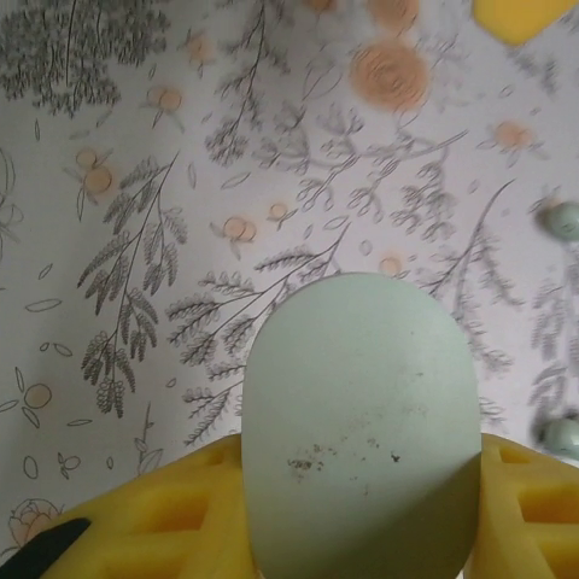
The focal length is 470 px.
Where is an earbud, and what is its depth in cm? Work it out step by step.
Pixel: (569, 221)
Opposite edges: (567, 202), (567, 241)
Size in pixels = 241 - 202 = 39 px
Real size: about 1.9 cm
Depth = focal length * real size / size in pixels = 470 * 1.9 / 39 = 22.9 cm
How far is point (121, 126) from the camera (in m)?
0.203
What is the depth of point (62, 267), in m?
0.188
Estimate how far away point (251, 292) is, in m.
0.198
